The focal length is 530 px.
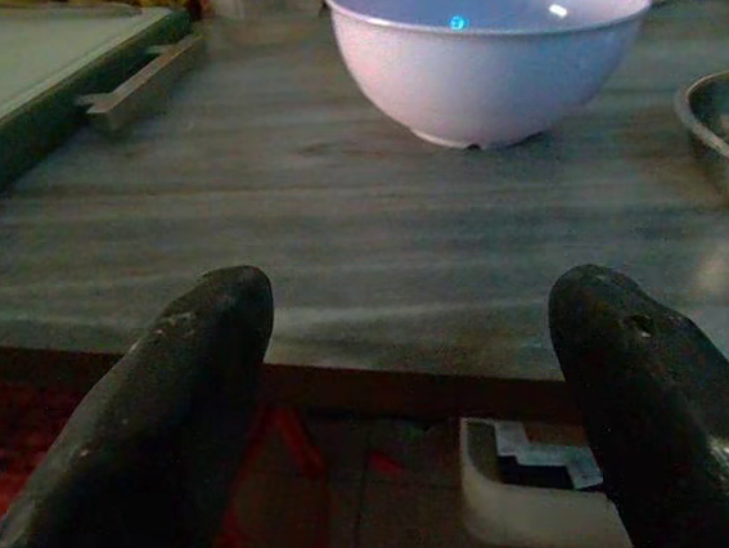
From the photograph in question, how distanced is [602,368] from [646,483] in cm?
1.7

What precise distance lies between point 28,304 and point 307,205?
0.11 metres

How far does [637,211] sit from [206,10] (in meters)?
0.41

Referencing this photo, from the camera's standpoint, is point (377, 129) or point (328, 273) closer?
point (328, 273)

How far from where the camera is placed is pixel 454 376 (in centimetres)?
15.5

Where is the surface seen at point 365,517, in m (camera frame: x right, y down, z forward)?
(0.003, 0.371, 0.795)

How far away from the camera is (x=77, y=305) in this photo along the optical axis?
180mm

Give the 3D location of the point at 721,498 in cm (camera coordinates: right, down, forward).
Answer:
(3.8, 2.4, 5.4)

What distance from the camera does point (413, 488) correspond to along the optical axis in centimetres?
81.3

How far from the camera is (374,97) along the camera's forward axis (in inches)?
9.39

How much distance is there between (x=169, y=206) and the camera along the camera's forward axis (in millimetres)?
218

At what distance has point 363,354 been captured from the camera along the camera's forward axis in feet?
0.53

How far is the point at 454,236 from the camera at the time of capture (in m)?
0.20

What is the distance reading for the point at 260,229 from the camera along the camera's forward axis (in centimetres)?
20.7

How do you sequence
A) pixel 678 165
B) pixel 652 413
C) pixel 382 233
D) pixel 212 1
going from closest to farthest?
pixel 652 413 → pixel 382 233 → pixel 678 165 → pixel 212 1

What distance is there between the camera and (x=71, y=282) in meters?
0.19

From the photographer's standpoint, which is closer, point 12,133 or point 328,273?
point 328,273

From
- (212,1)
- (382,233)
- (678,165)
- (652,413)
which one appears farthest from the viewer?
(212,1)

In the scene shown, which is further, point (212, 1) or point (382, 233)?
point (212, 1)

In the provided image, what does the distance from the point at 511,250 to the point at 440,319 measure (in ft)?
0.15

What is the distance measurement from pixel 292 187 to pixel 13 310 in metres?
0.11

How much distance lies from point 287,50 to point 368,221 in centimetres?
20.3

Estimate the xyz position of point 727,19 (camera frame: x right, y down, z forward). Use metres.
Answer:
(0.290, -0.203, 0.399)
